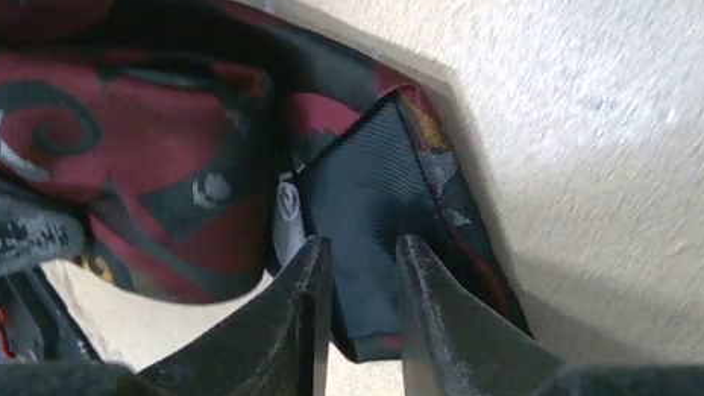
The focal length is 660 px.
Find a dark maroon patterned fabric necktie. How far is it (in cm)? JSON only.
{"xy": [228, 135], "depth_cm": 15.2}
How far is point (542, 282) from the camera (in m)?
0.130
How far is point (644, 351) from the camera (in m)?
0.118
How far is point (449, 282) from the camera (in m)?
0.113
